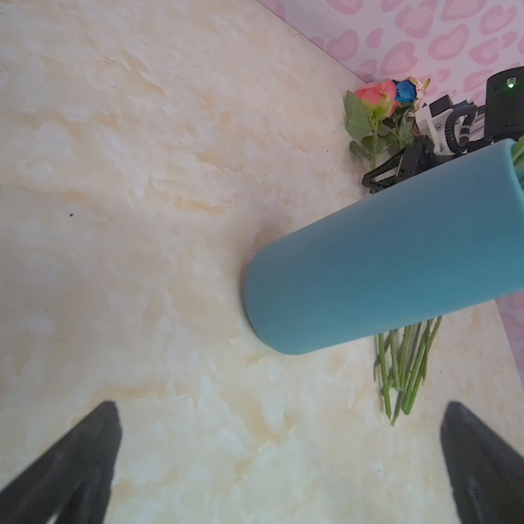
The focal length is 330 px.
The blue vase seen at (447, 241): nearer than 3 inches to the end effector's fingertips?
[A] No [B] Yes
[A]
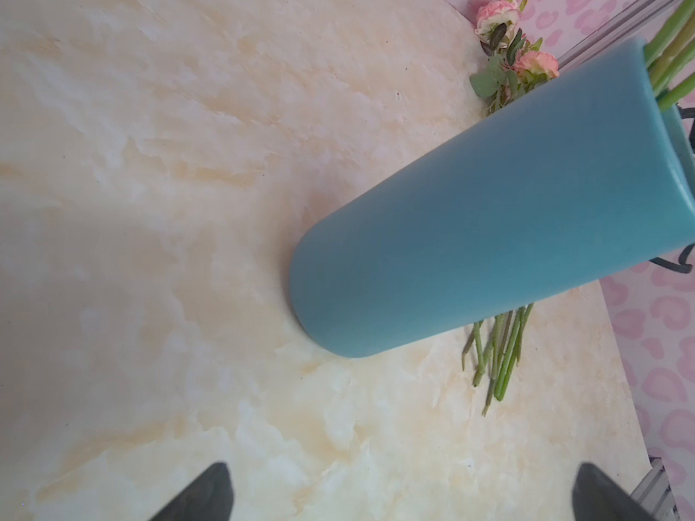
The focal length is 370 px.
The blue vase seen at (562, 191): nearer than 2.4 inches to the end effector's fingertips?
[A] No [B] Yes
[A]
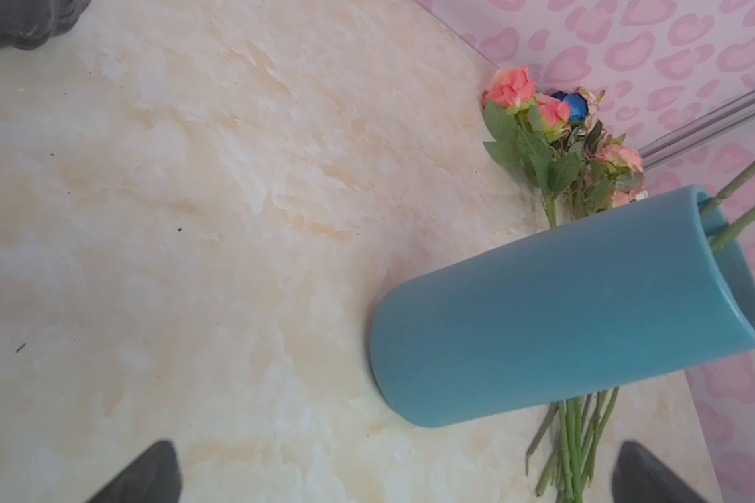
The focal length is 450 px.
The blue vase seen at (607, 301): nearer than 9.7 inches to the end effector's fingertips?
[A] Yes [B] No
[A]
